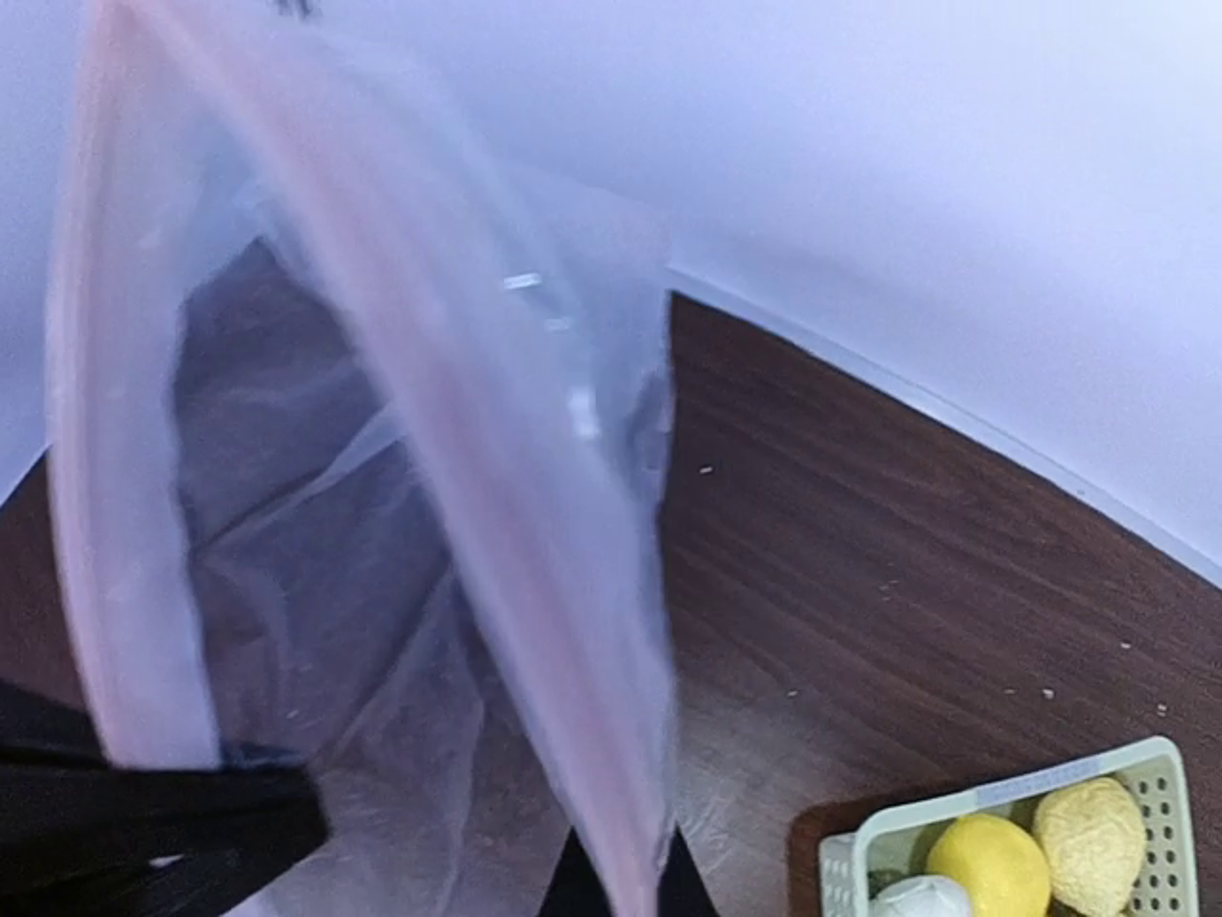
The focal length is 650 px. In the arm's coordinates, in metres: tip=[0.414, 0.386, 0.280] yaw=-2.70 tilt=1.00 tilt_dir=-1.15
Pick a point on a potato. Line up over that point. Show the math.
Potato: pixel (1093, 841)
Going straight down, the gripper lands at: (613, 828)
Offset right in the picture ≈ 0.252 m
Offset up in the picture ≈ -0.045 m
Picture right, in the arm's axes = (cos(yaw), sin(yaw)) = (cos(-2.70), sin(-2.70)) = (-0.904, -0.427)
Picture up, in the arm's axes = (-sin(yaw), cos(yaw)) = (0.427, -0.904)
Move = offset right × picture right + offset up × picture up = 0.252 × (-0.904, -0.427) + (-0.045) × (0.427, -0.904) = (-0.247, -0.067) m
Target = tip + move = (0.414, 0.386) + (-0.247, -0.067) = (0.167, 0.319) m
Length of the move = √((-0.247)² + (-0.067)²) = 0.256 m
Lined up already (within 0.02 m)? 0.256 ≥ 0.02, so no
